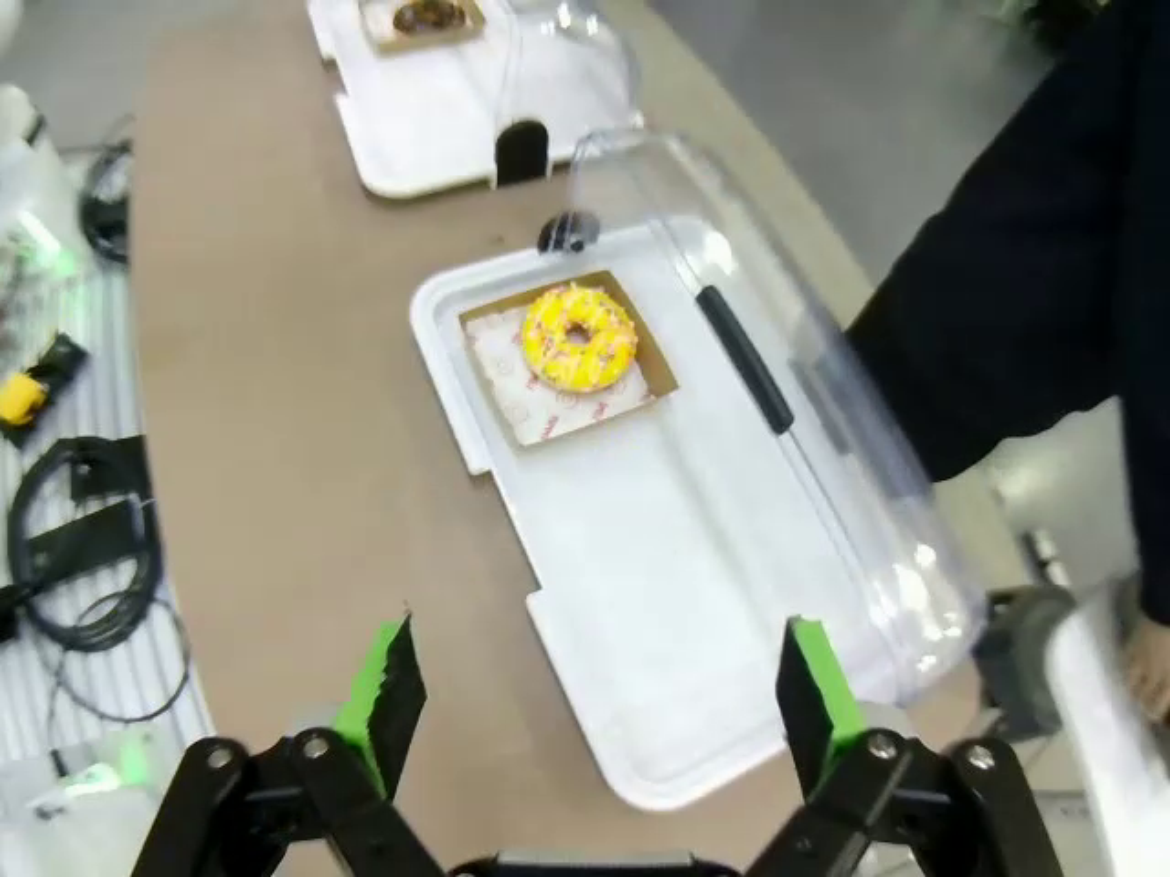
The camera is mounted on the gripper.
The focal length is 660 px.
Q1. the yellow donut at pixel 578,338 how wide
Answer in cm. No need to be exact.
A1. about 9 centimetres

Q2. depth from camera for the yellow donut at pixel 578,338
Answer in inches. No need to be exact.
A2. about 21 inches

